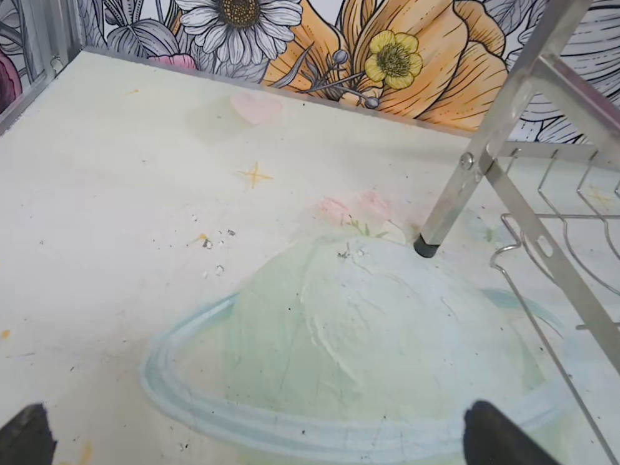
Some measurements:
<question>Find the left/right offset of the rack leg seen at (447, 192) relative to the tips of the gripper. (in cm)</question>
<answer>Probably 12.2 cm right.</answer>
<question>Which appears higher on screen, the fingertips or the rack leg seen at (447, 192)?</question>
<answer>In the picture, the rack leg seen at (447, 192) appears higher than the fingertips.</answer>
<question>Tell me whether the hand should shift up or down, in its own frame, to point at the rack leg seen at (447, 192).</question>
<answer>Move down.</answer>
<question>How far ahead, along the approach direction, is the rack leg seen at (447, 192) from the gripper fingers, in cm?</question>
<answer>Around 18.5 cm to go.</answer>
